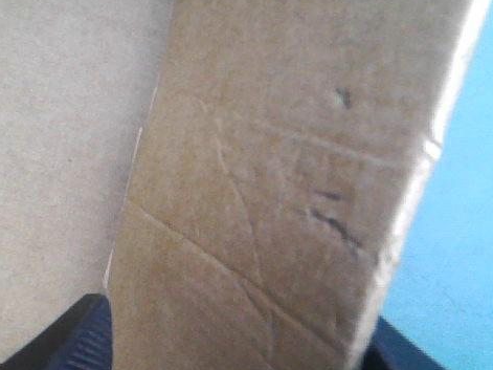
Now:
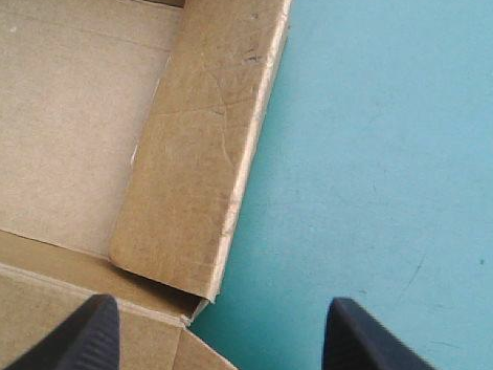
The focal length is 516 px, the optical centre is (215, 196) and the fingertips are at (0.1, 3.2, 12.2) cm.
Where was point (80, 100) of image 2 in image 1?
[3, 131]
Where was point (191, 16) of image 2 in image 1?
out of view
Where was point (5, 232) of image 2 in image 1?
out of view
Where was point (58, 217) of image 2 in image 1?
out of view
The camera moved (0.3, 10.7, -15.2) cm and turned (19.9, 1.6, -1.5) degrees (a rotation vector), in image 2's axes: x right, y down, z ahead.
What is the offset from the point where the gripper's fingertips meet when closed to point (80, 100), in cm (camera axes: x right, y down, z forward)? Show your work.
Match in image 1: (3, 131)
Lens distortion: small
With the camera's turn undone = (3, 131) rotated by (-19.9, -1.6, 1.5) degrees = (-18, 307)
Shift in y = 307 - 100 = 207 px
Pixels from centre = 307 - 196 = 111 px
Depth = (focal length · move down - pixels from centre · move ahead) / shift = (516 · 10.7 - 111 · (-15.2)) / 207 = (5521.2 - (-1687.2)) / 207 = 7208.4 / 207 = 34.8 cm
Right of the camera = (x - centre x) · depth / focal length = (80 - 215) · 34.8 / 516 = -9.1 cm
Down from the camera = (y - centre y) · depth / focal length = (100 - 196) · 34.8 / 516 = -6.5 cm
Offset = (right, down, depth) - fingertips = (-9.1, -6.5, 34.8) - (0.1, 3.2, 12.2) = (-9.2, -9.7, 22.6) cm
Would the fingertips close on that exact spot? no
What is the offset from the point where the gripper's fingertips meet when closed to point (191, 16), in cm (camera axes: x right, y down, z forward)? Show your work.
Match in image 1: out of view, so can't triangulate
Depth ≈ 32.8 cm
Right of the camera = (x - centre x) · depth / focal length = (191 - 215) · 32.8 / 516 = -1.5 cm
Down from the camera = (y - centre y) · depth / focal length = (16 - 196) · 32.8 / 516 = -11.4 cm
Offset = (right, down, depth) - fingertips = (-1.5, -11.4, 32.8) - (0.1, 3.2, 12.2) = (-1.6, -14.6, 20.6) cm
Would the fingertips close on that exact spot? no
